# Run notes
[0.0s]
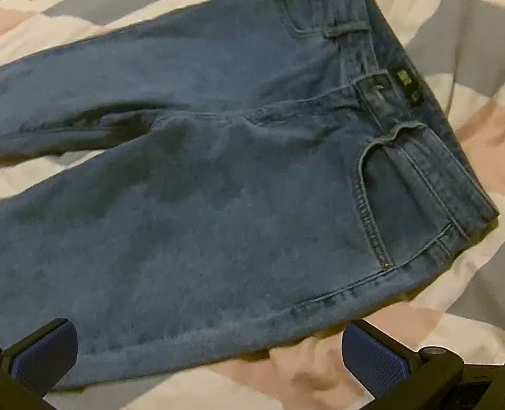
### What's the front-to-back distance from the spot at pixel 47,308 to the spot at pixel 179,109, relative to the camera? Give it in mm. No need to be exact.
65 mm

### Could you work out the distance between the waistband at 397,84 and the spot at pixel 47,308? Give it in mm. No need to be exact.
423 mm

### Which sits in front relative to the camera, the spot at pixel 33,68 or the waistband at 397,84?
The waistband at 397,84

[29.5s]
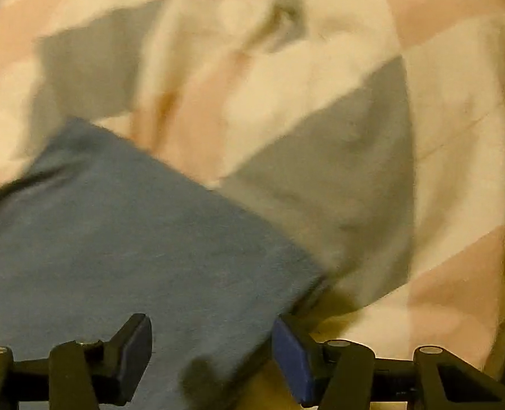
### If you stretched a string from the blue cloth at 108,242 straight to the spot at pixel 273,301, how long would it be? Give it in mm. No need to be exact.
102 mm

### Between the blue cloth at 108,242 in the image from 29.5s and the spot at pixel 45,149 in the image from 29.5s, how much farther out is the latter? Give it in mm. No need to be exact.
53 mm

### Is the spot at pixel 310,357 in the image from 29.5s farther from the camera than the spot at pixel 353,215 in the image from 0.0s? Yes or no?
No

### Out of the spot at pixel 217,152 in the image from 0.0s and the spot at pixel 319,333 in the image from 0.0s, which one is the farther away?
The spot at pixel 217,152 in the image from 0.0s

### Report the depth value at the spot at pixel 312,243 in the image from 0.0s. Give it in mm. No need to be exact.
374 mm

